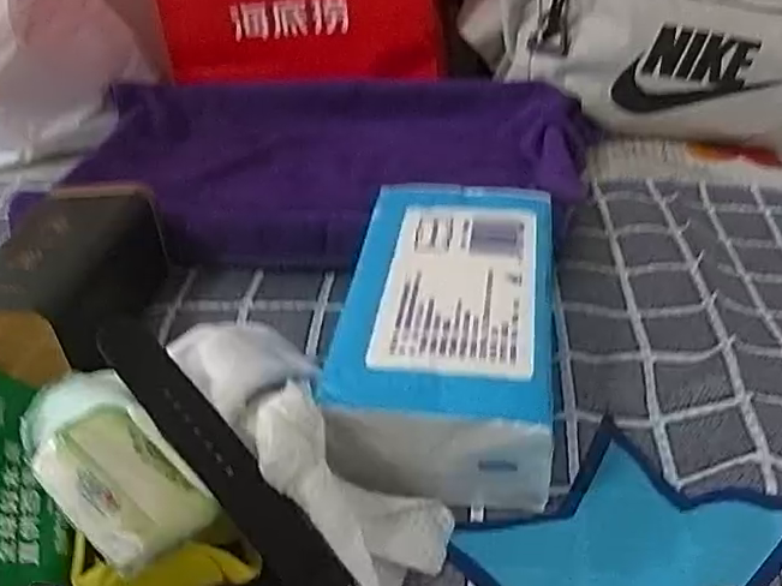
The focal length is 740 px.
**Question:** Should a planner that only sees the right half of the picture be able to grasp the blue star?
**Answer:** yes

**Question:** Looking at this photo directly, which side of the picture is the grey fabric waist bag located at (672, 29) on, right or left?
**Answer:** right

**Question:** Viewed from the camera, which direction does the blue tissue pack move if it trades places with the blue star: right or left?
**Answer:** right

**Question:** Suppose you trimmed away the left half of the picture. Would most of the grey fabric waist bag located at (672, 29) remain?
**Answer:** yes

